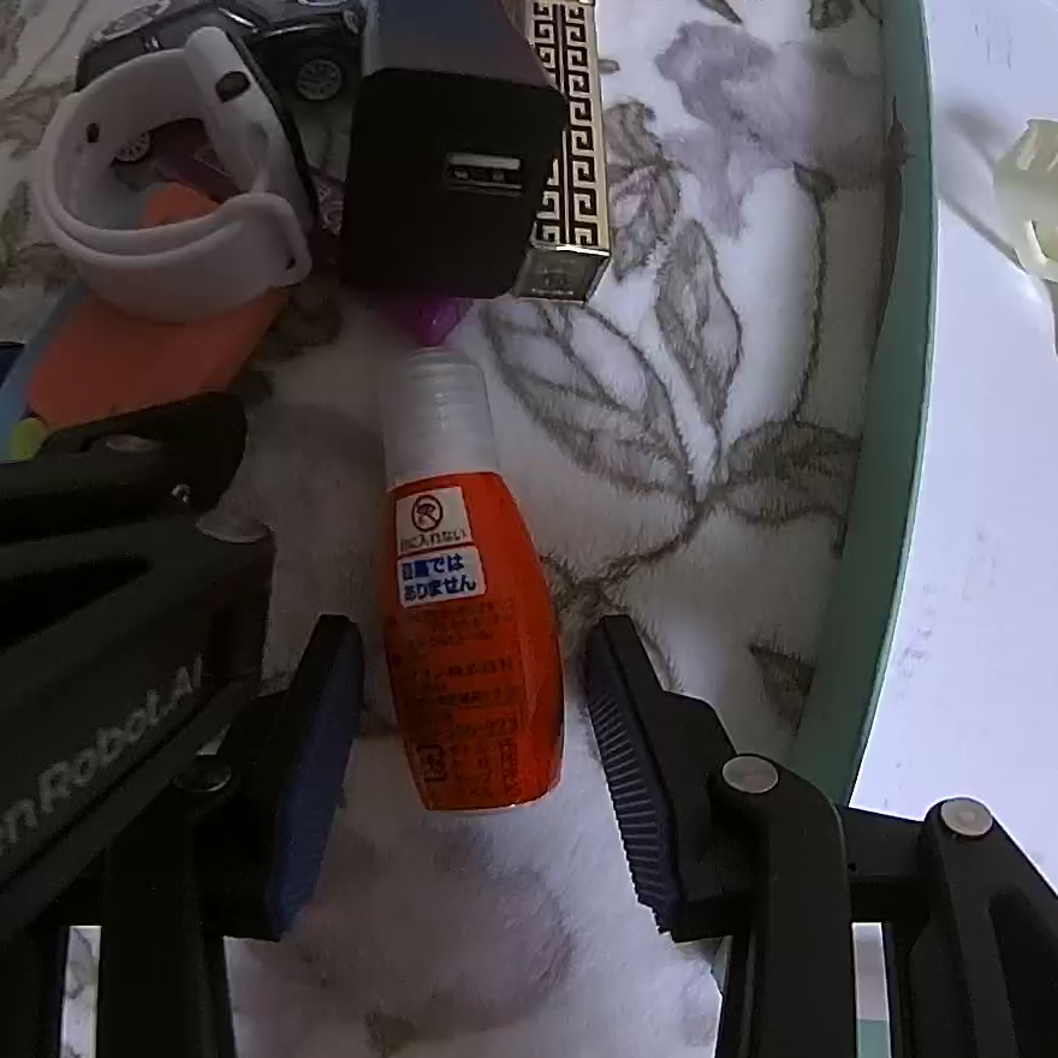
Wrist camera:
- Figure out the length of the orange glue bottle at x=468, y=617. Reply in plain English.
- Somewhere around 7.7 cm.
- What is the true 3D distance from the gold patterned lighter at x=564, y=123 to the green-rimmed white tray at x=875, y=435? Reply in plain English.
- About 7.7 cm, straight-line.
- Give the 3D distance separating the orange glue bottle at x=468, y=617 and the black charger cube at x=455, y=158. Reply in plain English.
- Looks like 6.8 cm.
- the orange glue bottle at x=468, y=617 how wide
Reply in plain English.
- roughly 2.6 cm
